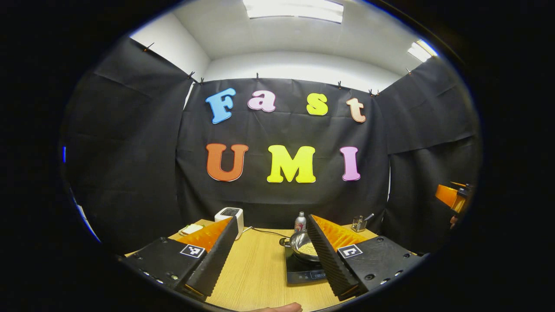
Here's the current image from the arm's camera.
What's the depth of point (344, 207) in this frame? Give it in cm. around 86.4 cm
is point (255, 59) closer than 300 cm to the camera yes
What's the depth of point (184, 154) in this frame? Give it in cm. around 88.2 cm
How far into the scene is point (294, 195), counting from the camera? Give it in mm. around 915 mm
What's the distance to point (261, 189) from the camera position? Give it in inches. around 36.2 in
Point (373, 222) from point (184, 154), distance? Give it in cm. around 158.7 cm
